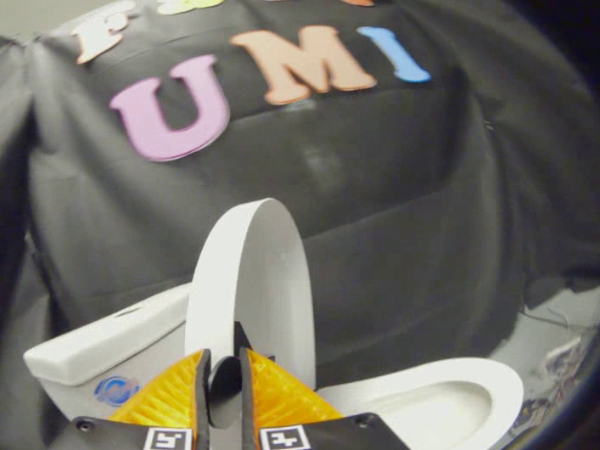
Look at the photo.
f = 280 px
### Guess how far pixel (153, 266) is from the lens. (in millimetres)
571 millimetres

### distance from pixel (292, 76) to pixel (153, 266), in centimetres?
64.8 centimetres

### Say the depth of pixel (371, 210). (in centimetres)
66.4 centimetres

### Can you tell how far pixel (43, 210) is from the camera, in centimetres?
47.7 centimetres

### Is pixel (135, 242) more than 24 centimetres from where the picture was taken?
Yes

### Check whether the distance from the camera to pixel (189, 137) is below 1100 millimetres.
Yes

